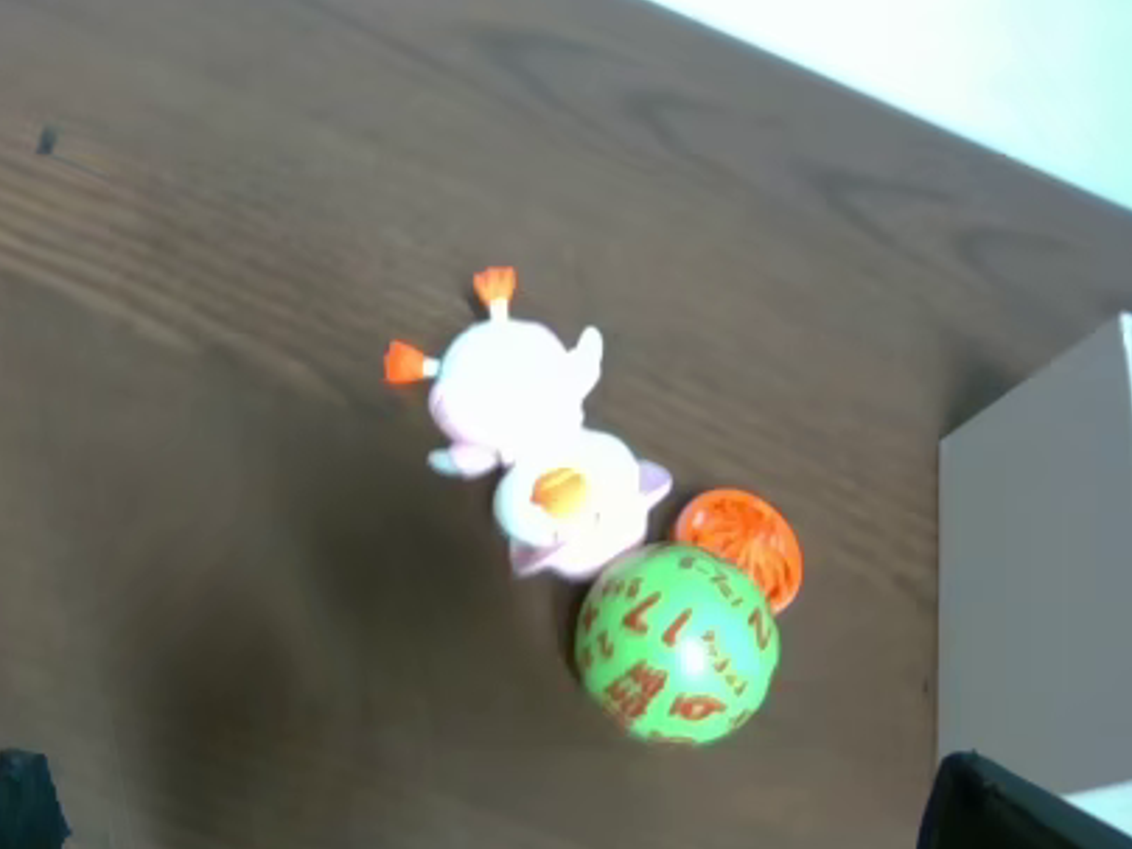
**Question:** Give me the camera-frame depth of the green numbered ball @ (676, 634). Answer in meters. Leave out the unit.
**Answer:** 0.274

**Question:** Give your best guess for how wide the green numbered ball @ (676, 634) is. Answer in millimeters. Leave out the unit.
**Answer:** 63

